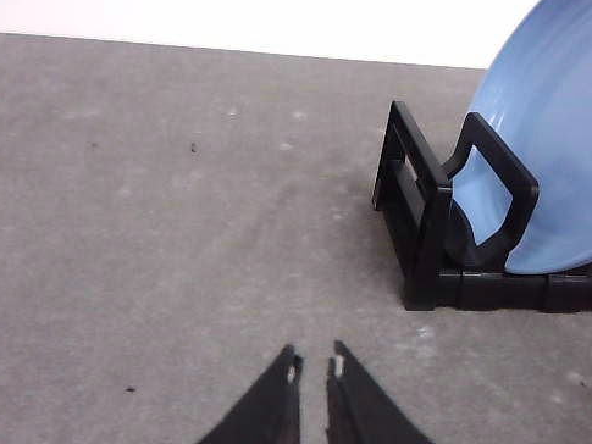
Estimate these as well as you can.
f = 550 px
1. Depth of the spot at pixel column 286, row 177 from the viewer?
Somewhere near 438 millimetres.
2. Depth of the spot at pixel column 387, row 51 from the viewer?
Somewhere near 714 millimetres.
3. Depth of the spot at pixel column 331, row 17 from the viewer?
Somewhere near 689 millimetres.
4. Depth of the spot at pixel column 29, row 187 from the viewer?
Somewhere near 394 millimetres.
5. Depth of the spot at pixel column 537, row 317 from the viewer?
Somewhere near 319 millimetres.
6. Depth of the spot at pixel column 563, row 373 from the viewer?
Somewhere near 282 millimetres.
